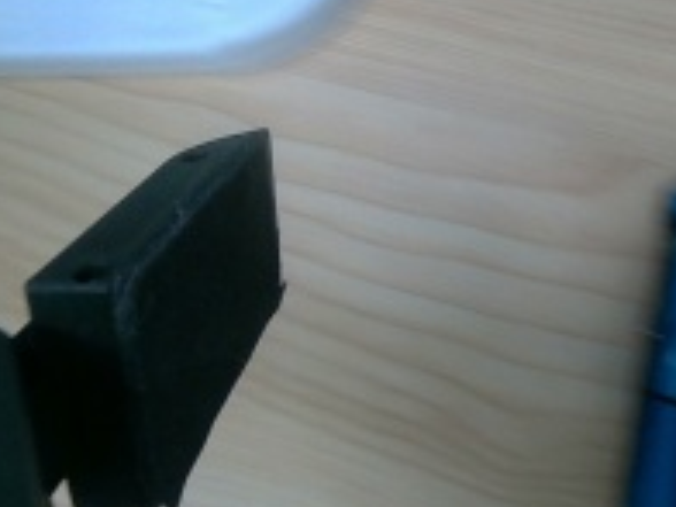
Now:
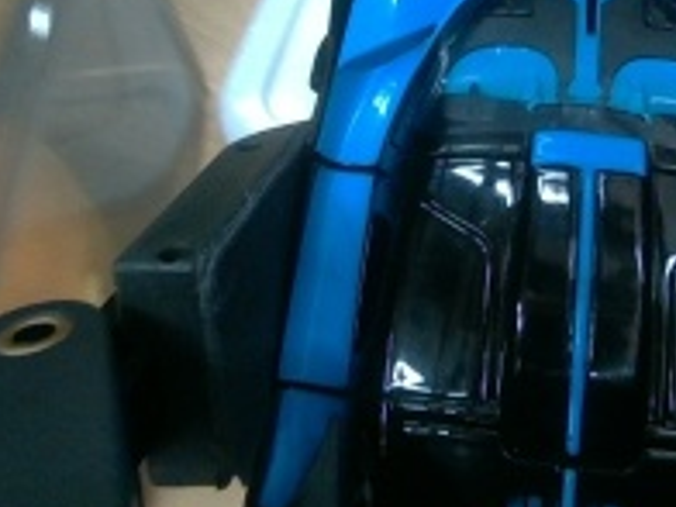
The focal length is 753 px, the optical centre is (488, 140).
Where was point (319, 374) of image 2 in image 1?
moved
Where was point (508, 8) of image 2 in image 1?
moved
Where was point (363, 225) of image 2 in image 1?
moved
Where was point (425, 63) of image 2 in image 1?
moved
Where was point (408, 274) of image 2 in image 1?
moved
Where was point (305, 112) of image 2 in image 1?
out of view
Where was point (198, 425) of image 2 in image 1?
on the gripper
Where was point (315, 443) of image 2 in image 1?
moved
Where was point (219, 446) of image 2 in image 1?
on the gripper
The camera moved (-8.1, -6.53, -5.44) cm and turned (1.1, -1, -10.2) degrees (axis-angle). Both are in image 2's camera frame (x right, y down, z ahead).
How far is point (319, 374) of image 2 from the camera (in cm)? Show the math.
In image 1: it moved, so can't triangulate
Estimated depth ≈ 7.7 cm
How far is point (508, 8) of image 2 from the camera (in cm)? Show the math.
In image 1: it moved, so can't triangulate
Estimated depth ≈ 8.9 cm
